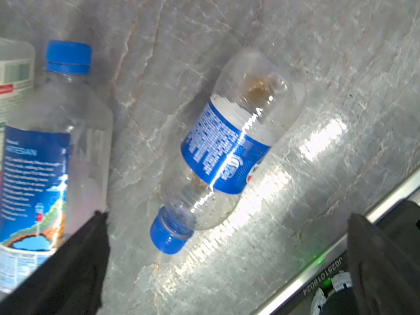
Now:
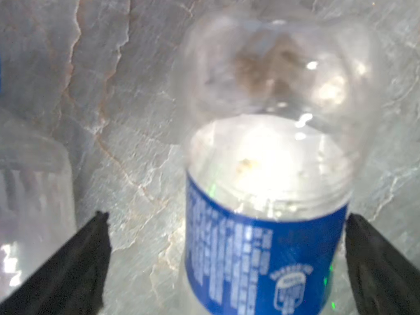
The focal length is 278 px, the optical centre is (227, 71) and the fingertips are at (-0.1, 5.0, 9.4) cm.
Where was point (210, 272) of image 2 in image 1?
[200, 146]
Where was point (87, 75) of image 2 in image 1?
[128, 73]
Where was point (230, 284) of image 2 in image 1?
[208, 153]
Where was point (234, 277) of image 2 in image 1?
[211, 150]
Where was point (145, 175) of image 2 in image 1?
[152, 133]
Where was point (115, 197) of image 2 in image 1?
[133, 147]
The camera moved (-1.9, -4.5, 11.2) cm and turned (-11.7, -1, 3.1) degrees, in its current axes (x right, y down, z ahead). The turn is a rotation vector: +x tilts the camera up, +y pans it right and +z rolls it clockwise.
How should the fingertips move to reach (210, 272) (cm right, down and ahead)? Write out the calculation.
Match in image 1: (200, 146)
Lens distortion: small
Corrected for the turn = (200, 146) rotated by (11.7, 1, -3.1) degrees = (208, 89)
Disparity in y = 89 - 272 = -183 px
Pixels from centre = 89 - 71 = 18 px
Depth = (focal length · move down - pixels from centre · move ahead) / disparity = (278 · (-4.5) - 18 · 11.2) / (-183) = (-1251 - 201.6) / (-183) = -1452.6 / (-183) = 7.9 cm
Right of the camera ≈ -0.5 cm
Down from the camera ≈ 5.4 cm
Offset = (right, down, depth) - fingertips = (-0.5, 5.4, 7.9) - (-0.1, 5.0, 9.4) = (-0.4, 0.4, -1.5) cm
Would closing now pinch that exact spot? yes
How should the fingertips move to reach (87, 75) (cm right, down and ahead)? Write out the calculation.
Match in image 1: (128, 73)
Lens distortion: small
Corrected for the turn = (128, 73) rotated by (11.7, 1, -3.1) degrees = (130, 21)
Disparity in y = 21 - 75 = -54 px
Pixels from centre = 21 - 71 = -50 px
Depth = (focal length · move down - pixels from centre · move ahead) / disparity = (278 · (-4.5) - (-50) · 11.2) / (-54) = (-1251 - (-560)) / (-54) = -691 / (-54) = 12.8 cm
Right of the camera = (x - centre x) · depth / focal length = (87 - 227) · 12.8 / 278 = -6.4 cm
Down from the camera = (y - centre y) · depth / focal length = (75 - 71) · 12.8 / 278 = 0.2 cm
Offset = (right, down, depth) - fingertips = (-6.4, 0.2, 12.8) - (-0.1, 5.0, 9.4) = (-6.3, -4.8, 3.4) cm
Would closing now pinch that exact spot? no
